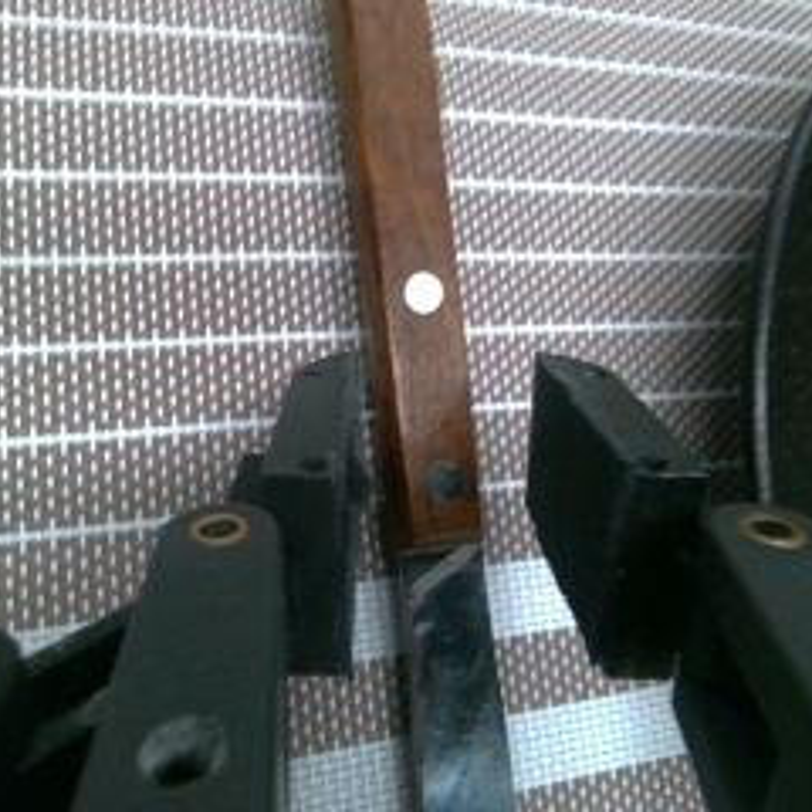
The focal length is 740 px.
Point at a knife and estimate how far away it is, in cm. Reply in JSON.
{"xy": [384, 59], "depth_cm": 10.4}
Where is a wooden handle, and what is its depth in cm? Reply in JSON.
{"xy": [434, 397], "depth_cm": 9.8}
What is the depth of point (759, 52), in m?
0.149
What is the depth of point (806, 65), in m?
0.152
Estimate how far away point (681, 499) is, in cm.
7.1
